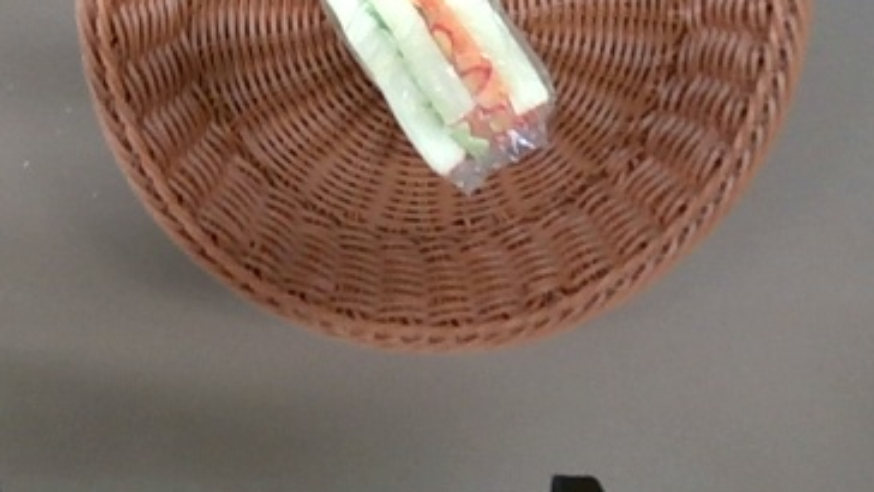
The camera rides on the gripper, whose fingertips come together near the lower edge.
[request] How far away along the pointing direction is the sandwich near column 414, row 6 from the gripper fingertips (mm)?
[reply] About 182 mm.
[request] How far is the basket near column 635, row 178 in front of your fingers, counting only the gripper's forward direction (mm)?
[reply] About 265 mm.
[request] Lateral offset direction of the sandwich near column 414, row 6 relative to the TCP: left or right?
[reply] Right.
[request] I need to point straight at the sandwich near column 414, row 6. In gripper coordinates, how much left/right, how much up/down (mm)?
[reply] 35 mm right, then 88 mm up.
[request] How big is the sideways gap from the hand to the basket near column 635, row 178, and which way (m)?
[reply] 0.142 m right.
